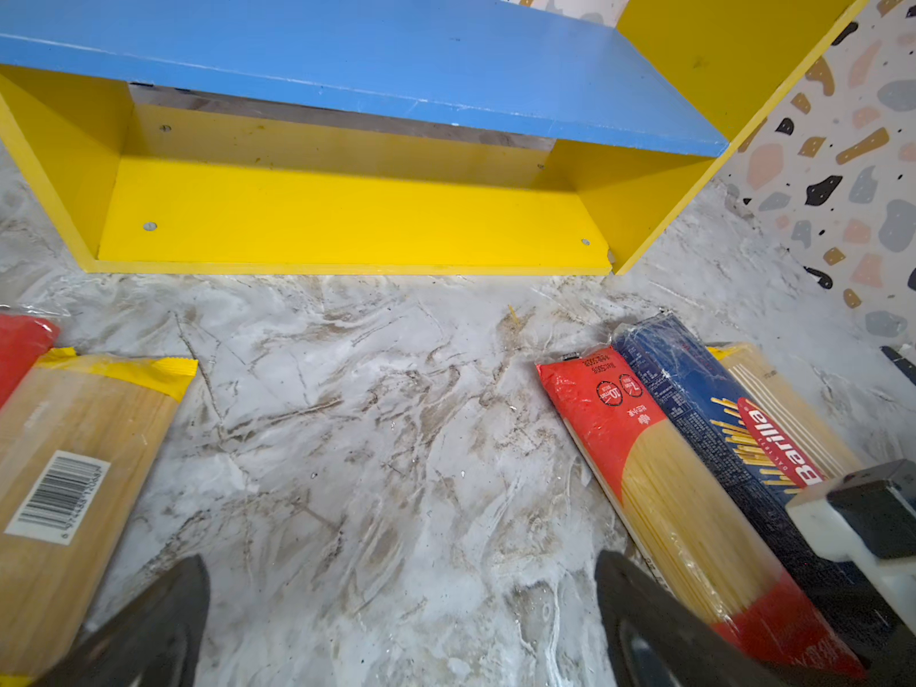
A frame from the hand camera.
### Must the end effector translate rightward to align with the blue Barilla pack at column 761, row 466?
yes

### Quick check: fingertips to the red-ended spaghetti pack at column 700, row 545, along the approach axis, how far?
about 11.2 cm

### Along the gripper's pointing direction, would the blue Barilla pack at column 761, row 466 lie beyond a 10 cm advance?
yes

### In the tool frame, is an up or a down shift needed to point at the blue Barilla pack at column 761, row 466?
down

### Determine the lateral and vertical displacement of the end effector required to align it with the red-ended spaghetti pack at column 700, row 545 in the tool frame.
19.8 cm right, 12.7 cm down

